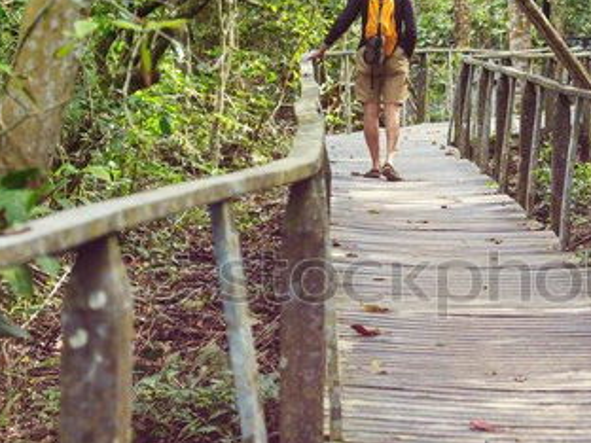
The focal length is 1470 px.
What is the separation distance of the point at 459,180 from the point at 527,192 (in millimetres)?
2305

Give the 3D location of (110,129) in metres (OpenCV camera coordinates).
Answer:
(-1.15, -0.57, 9.35)

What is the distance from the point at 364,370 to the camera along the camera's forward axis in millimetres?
6273

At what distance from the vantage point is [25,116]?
4.39m

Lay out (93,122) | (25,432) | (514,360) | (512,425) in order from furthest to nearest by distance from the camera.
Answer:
(93,122), (25,432), (514,360), (512,425)

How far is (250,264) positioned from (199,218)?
1663 mm

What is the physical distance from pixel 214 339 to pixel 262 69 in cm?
593

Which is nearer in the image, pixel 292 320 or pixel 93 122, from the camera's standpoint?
pixel 292 320

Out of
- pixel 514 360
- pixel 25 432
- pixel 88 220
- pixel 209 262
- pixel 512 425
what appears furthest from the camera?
pixel 209 262

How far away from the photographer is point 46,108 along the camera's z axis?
4479 mm

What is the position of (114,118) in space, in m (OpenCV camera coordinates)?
(-1.13, -0.64, 9.37)

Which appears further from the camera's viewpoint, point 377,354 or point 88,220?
point 377,354

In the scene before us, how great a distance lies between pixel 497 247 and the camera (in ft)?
31.0

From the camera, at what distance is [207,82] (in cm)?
1283

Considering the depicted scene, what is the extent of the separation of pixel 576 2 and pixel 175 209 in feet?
80.9

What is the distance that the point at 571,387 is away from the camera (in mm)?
5919

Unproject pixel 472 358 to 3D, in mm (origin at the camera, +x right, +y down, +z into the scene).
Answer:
(791, 614, 6530)

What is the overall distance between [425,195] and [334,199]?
891mm

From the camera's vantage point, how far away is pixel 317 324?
4.45m

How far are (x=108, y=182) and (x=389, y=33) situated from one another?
9.13 feet

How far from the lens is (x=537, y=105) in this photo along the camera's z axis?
10.6 metres

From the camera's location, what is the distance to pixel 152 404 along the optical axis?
310 inches

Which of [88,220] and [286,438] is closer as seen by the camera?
[88,220]
